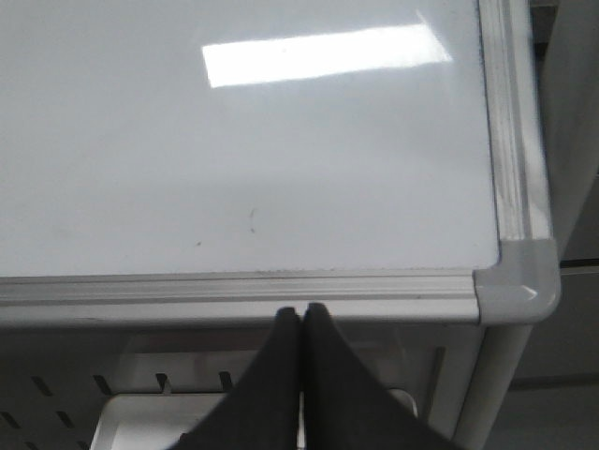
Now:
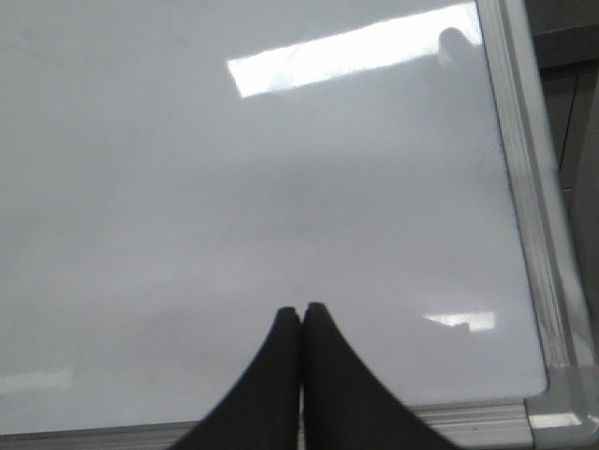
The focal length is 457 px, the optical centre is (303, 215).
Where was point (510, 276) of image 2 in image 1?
[471, 144]
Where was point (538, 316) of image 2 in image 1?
[496, 186]
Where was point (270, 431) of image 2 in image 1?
on the gripper
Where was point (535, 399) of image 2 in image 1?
[485, 272]
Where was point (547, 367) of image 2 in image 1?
[500, 239]
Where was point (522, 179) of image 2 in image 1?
[494, 44]
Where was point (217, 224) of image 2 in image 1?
[157, 66]
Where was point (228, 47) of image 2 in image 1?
out of view
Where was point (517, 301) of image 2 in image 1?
[475, 170]
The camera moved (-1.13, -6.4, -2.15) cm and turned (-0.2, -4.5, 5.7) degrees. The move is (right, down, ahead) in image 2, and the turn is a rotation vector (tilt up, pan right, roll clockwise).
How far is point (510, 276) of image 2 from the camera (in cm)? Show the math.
Match in image 1: (471, 144)
Lens distortion: small
Corrected for the turn = (471, 144) rotated by (0.2, 4.5, -5.7) degrees = (505, 121)
Shift in y = 121 - 276 = -155 px
Pixels from centre = 121 - 215 = -94 px
Depth = (focal length × move down - pixels from centre × move ahead) / shift = (457 × (-6.4) - (-94) × (-2.15)) / (-155) = (-2924.8 - 202.1) / (-155) = -3126.9 / (-155) = 20.2 cm
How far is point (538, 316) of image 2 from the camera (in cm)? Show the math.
Match in image 1: (496, 186)
Lens distortion: small
Corrected for the turn = (496, 186) rotated by (0.2, 4.5, -5.7) degrees = (536, 162)
Shift in y = 162 - 316 = -154 px
Pixels from centre = 162 - 215 = -53 px
Depth = (focal length × move down - pixels from centre × move ahead) / shift = (457 × (-6.4) - (-53) × (-2.15)) / (-154) = (-2924.8 - 113.95) / (-154) = -3038.75 / (-154) = 19.7 cm
